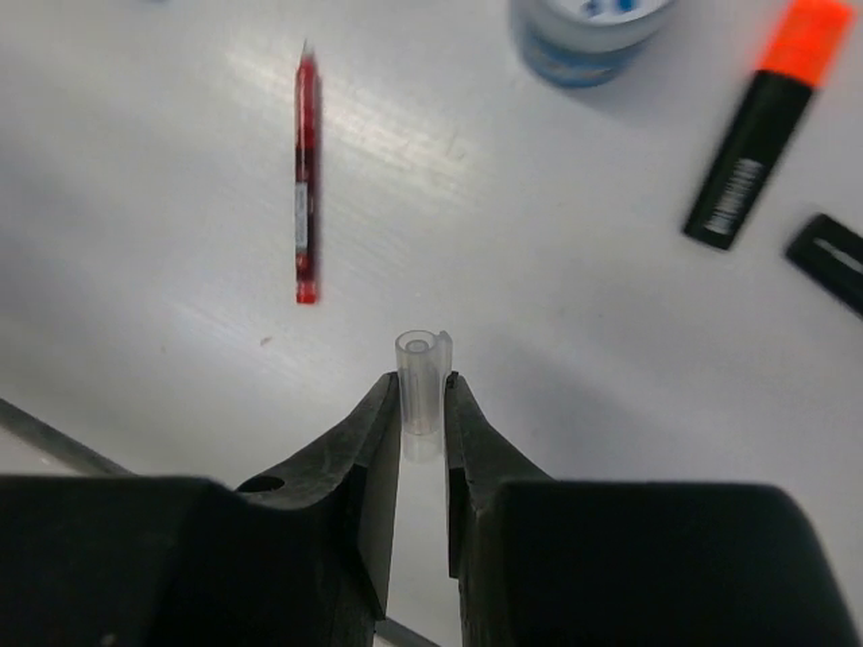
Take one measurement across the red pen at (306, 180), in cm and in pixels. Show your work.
Real size ≈ 12.3 cm
Opposite edges: (306, 43), (306, 303)
Size in the image = 303 - 43 = 260 px
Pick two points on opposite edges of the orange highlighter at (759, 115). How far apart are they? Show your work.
Real size ≈ 2.4 cm
Opposite edges: (741, 107), (792, 132)
Size in the image = sqrt((792 - 741)^2 + (132 - 107)^2) = 57 px
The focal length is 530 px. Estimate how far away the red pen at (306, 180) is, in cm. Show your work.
Depth = focal length * real size / size in the image = 530 * 12.3 / 260 = 25.1 cm
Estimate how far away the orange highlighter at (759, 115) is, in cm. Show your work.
Depth = focal length * real size / size in the image = 530 * 2.4 / 57 = 22.3 cm
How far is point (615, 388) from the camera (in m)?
0.260
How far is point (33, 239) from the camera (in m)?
0.278
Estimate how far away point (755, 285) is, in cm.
24.6
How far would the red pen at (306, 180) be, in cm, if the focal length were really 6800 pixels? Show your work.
Depth = focal length * real size / size in the image = 6800 * 12.3 / 260 = 321.7 cm
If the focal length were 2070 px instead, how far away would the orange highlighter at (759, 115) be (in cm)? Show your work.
Depth = focal length * real size / size in the image = 2070 * 2.4 / 57 = 87.2 cm
